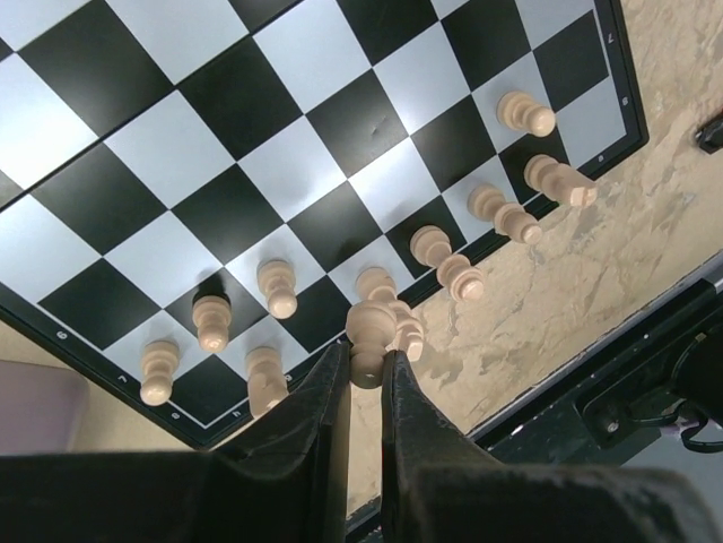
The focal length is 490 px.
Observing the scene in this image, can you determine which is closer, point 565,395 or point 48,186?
point 48,186

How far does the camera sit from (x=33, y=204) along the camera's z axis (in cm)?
17.9

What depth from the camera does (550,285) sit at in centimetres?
29.0

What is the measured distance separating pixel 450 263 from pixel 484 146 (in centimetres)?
5.8

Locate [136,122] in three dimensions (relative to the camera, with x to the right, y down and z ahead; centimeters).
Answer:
(-7.8, -5.2, 17.5)

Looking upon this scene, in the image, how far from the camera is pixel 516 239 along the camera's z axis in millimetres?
200

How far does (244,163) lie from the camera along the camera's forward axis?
0.19m

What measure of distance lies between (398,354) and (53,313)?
0.491ft

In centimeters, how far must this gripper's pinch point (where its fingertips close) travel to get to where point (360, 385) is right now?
4.1

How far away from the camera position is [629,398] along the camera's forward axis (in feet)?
1.15

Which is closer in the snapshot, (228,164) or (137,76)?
(137,76)

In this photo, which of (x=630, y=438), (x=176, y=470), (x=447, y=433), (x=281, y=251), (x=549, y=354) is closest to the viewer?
(x=176, y=470)

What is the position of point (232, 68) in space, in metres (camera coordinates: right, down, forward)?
(-0.045, -0.071, 0.175)

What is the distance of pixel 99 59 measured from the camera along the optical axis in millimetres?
164

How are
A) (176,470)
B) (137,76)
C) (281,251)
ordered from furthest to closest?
(281,251), (137,76), (176,470)

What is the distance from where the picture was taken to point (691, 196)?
0.948ft

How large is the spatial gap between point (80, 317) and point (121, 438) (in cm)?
8.5

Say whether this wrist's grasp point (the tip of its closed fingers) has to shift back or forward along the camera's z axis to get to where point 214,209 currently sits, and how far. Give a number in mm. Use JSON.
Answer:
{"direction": "forward", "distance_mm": 49}

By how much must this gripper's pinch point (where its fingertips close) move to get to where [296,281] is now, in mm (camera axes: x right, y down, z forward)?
(-31, -21, 69)

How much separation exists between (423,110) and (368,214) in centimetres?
4.9

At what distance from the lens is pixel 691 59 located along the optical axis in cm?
24.3

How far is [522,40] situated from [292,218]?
0.12 metres

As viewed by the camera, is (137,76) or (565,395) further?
(565,395)

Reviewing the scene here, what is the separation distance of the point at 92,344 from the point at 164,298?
3.6cm

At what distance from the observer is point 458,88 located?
200 mm

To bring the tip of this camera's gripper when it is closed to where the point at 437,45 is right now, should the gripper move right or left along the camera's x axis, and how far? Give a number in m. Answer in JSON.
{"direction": "right", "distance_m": 0.027}

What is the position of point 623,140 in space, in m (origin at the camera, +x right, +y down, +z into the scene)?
(0.131, -0.066, 0.235)
